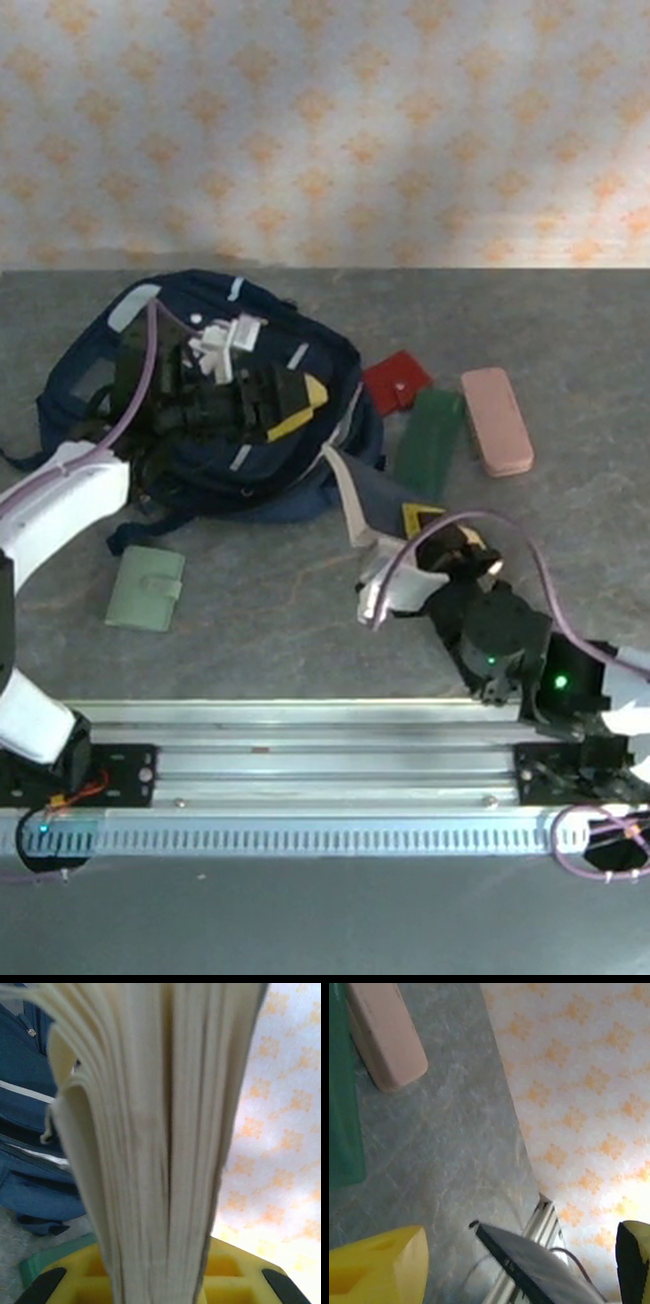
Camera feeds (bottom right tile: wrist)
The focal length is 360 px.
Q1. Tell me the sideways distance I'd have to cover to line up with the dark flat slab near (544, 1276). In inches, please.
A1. Roughly 0.5 inches to the right for the dark flat slab near (544, 1276).

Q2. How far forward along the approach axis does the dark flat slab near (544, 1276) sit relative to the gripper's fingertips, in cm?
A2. That'd be 8.1 centimeters.

